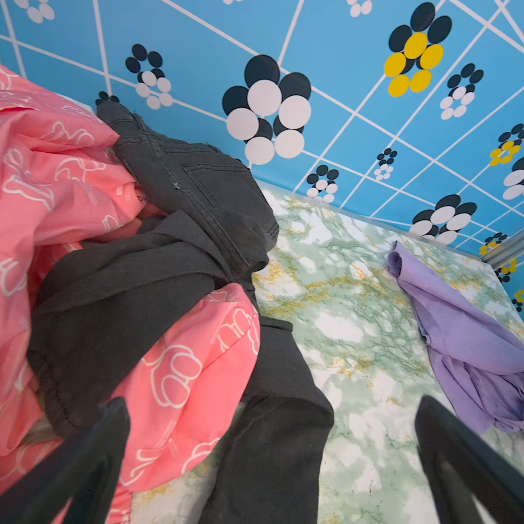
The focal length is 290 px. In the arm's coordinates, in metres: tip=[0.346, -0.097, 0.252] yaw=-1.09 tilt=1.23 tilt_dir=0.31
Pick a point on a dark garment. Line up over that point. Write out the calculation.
Dark garment: pixel (117, 290)
Spot straight below the gripper: (160, 476)
Offset right in the image: about -0.066 m
Offset up in the image: about 0.102 m
Image right, in the arm's axes = (cos(yaw), sin(yaw)) = (cos(-1.09), sin(-1.09)) = (0.462, -0.887)
Image up, in the arm's axes = (-sin(yaw), cos(yaw)) = (0.887, 0.462)
Move = offset right * image right + offset up * image up = -0.066 * (0.462, -0.887) + 0.102 * (0.887, 0.462) = (0.060, 0.106) m
New position = tip + move = (0.346, -0.097) + (0.060, 0.106) = (0.406, 0.009) m
Length of the move = sqrt(0.060^2 + 0.106^2) = 0.122 m
Already lined up (within 0.02 m)? 0.122 >= 0.02, so no
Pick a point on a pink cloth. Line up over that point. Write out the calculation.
Pink cloth: pixel (18, 182)
Spot straight below the gripper: (160, 476)
Offset right in the image: about -0.138 m
Offset up in the image: about 0.129 m
Image right, in the arm's axes = (cos(yaw), sin(yaw)) = (cos(-1.09), sin(-1.09)) = (0.462, -0.887)
Image up, in the arm's axes = (-sin(yaw), cos(yaw)) = (0.887, 0.462)
Move = offset right * image right + offset up * image up = -0.138 * (0.462, -0.887) + 0.129 * (0.887, 0.462) = (0.051, 0.182) m
New position = tip + move = (0.346, -0.097) + (0.051, 0.182) = (0.397, 0.085) m
Length of the move = sqrt(0.051^2 + 0.182^2) = 0.189 m
Already lined up (within 0.02 m)? 0.189 >= 0.02, so no
